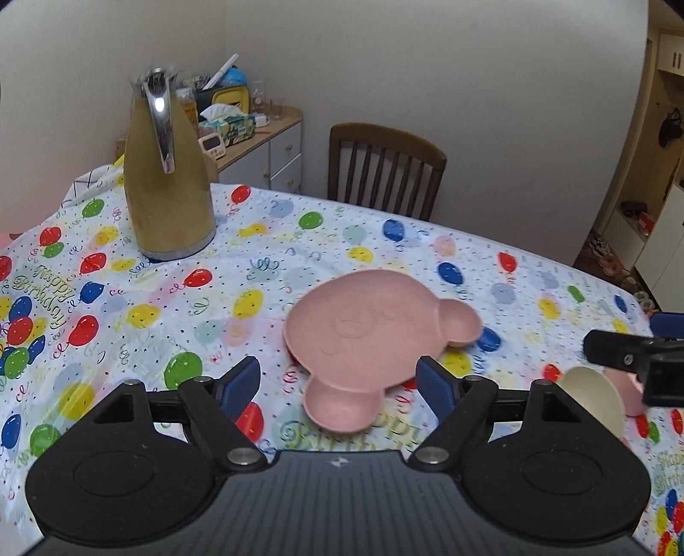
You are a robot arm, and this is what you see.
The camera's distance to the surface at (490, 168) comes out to 104.2 cm.
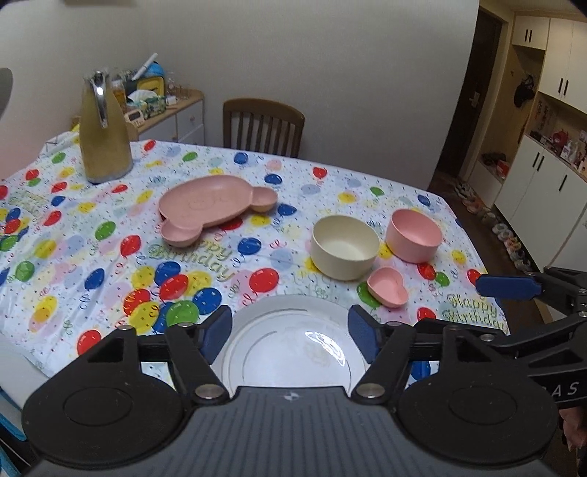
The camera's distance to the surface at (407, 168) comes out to 133.8 cm.
